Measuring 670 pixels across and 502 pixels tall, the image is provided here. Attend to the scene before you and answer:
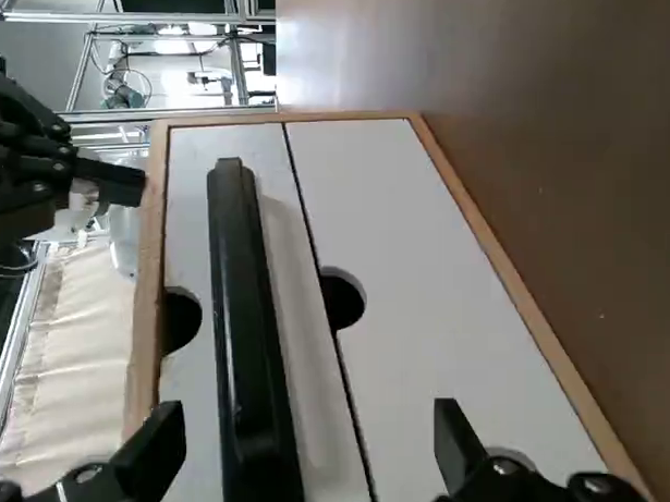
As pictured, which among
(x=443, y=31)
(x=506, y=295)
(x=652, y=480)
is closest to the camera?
(x=652, y=480)

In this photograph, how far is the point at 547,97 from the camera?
0.667ft

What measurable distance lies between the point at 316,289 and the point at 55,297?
165.5 cm

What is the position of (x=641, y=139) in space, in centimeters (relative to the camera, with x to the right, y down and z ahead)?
(11.6, -4.2, 15.9)

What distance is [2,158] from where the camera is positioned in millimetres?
222

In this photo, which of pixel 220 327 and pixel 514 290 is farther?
pixel 514 290

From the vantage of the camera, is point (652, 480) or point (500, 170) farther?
point (500, 170)

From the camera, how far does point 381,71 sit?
41.9 centimetres

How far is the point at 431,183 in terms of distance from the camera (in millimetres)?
286

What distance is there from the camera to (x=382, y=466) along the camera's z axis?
0.167 meters

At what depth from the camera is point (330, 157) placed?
29.5cm

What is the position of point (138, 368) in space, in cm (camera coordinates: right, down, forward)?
(-8.6, 5.2, 18.4)

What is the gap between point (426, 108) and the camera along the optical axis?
33.1 centimetres

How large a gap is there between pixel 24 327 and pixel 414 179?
1.613 meters

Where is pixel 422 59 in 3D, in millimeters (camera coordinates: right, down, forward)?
(69, -151, 331)

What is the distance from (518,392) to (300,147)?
0.206 meters

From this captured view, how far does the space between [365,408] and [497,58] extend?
20.3 cm

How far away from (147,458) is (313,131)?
251 mm

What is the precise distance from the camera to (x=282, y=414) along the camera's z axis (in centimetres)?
15.8

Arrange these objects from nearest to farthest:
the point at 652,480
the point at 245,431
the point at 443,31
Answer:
1. the point at 245,431
2. the point at 652,480
3. the point at 443,31

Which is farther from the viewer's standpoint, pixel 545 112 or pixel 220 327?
pixel 545 112

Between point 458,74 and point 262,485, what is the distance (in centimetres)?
26.4

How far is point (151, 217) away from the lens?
24.2 centimetres
